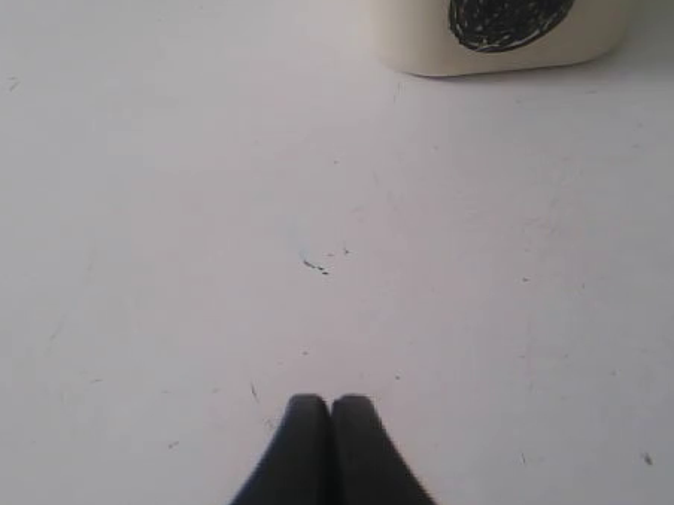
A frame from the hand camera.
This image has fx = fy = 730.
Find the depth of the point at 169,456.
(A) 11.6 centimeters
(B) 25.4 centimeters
B

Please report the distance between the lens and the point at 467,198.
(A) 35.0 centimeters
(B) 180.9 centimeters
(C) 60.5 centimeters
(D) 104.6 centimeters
A

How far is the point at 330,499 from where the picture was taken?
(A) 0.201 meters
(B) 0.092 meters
B

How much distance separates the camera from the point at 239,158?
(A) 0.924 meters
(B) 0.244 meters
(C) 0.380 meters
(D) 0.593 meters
C

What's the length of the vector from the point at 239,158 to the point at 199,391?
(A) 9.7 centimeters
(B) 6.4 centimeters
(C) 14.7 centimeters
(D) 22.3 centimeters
C

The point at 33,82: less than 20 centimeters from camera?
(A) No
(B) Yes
A

